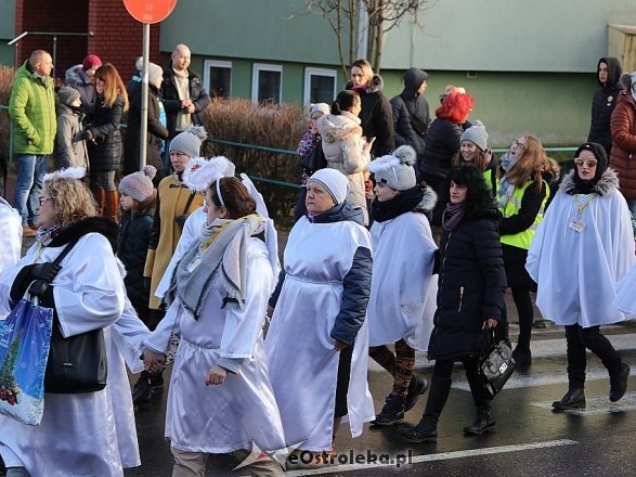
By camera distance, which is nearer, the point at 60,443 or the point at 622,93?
the point at 60,443

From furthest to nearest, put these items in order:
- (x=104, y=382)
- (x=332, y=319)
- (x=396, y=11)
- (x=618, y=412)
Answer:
(x=396, y=11) → (x=618, y=412) → (x=332, y=319) → (x=104, y=382)

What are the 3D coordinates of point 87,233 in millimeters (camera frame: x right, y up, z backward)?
(-1098, 23, -6635)

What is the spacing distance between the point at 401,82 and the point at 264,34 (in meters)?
2.79

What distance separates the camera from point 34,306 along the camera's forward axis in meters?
6.53

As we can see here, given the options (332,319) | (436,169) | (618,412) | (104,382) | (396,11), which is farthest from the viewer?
(396,11)

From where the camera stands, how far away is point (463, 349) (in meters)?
8.70

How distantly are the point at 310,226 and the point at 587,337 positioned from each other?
281cm

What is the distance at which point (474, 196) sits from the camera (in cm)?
877

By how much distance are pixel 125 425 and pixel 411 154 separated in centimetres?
358

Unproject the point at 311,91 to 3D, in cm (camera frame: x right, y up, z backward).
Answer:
(-11, 244, -2320)

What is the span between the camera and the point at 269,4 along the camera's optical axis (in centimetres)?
2333

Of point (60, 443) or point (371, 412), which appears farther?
point (371, 412)

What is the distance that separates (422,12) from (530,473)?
48.1 feet

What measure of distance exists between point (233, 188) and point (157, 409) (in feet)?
9.42

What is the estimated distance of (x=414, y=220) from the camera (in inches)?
368

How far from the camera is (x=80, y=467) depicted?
667cm

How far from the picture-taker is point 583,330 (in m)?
9.91

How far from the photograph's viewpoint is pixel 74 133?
15.8 meters

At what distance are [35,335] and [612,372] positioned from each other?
15.8 ft

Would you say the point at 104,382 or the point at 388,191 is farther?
the point at 388,191

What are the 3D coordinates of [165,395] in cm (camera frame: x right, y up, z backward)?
(-108, -111, -984)

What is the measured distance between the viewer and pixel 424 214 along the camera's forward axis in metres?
9.51
